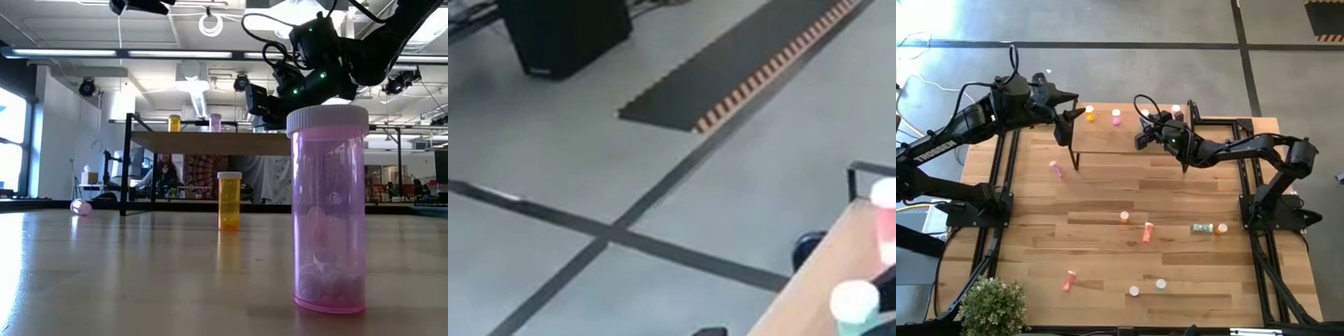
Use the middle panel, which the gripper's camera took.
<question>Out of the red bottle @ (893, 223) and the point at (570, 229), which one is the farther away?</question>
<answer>The point at (570, 229).</answer>
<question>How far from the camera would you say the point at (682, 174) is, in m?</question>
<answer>Approximately 2.54 meters.</answer>
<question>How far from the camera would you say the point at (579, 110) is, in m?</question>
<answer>Approximately 3.19 meters.</answer>
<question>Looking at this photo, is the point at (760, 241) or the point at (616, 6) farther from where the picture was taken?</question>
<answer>The point at (616, 6).</answer>
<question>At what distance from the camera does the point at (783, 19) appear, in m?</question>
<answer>Approximately 3.60 meters.</answer>
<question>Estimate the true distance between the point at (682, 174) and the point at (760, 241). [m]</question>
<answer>Approximately 0.55 meters.</answer>
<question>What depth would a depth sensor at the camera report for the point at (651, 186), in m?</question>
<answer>Approximately 2.52 meters.</answer>
